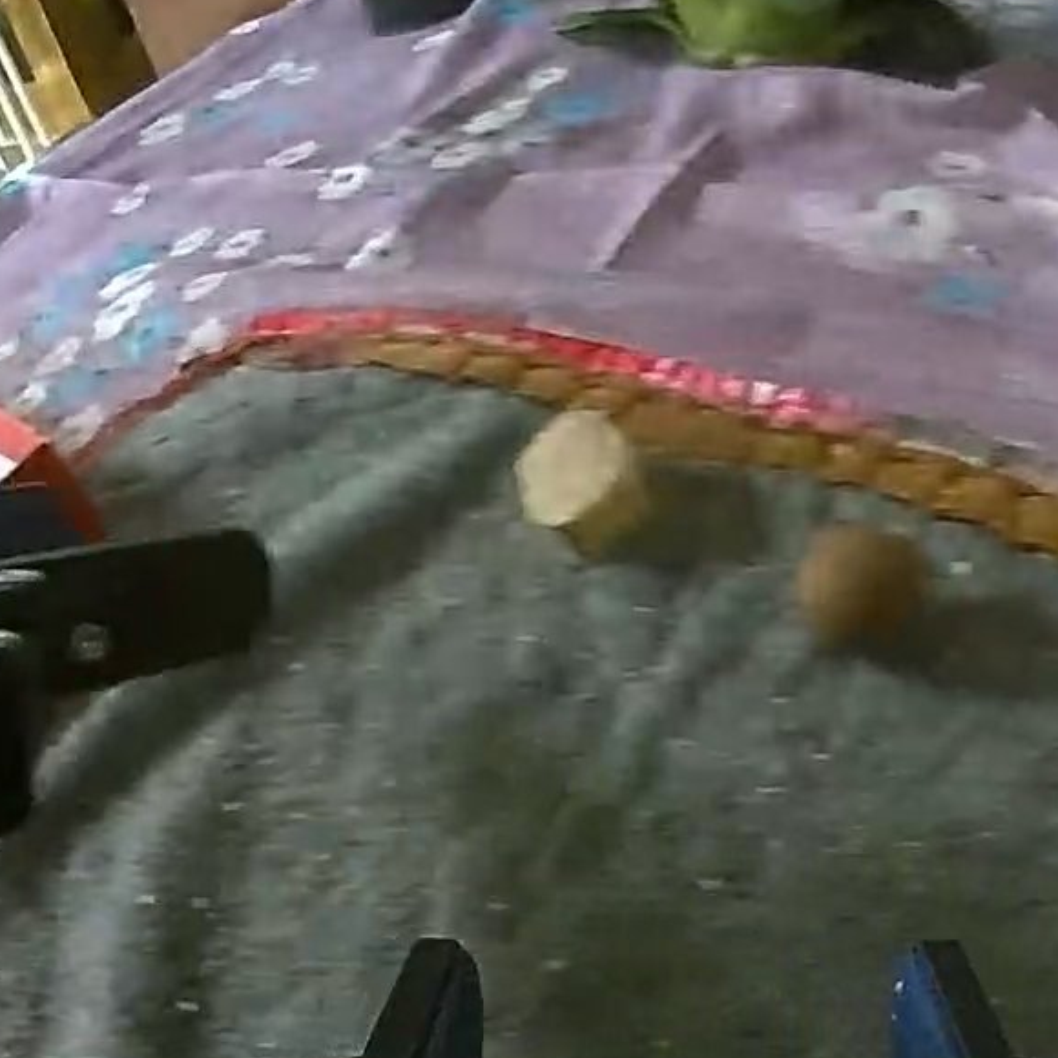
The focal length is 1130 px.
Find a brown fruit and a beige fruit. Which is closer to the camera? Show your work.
Brown fruit: pixel (856, 586), depth ≈ 17.7 cm
Beige fruit: pixel (584, 482), depth ≈ 20.4 cm
Comparison: 17.7 < 20.4
Closer to the camera: brown fruit
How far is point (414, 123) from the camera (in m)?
0.384
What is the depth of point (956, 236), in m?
0.256
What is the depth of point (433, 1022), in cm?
9.4
